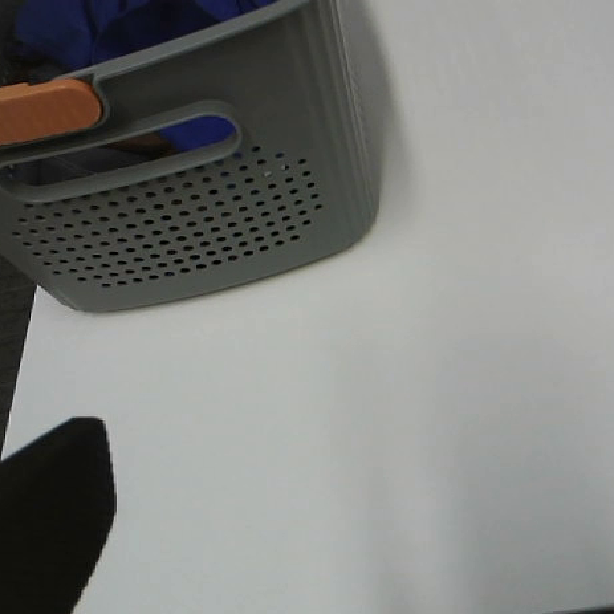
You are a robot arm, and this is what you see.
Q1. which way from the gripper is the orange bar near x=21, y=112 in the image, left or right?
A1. left

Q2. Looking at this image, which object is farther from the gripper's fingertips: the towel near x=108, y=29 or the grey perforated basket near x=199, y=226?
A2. the towel

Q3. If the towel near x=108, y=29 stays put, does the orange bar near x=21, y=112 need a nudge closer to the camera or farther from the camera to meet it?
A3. farther

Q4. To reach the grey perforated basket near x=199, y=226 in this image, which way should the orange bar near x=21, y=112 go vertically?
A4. down

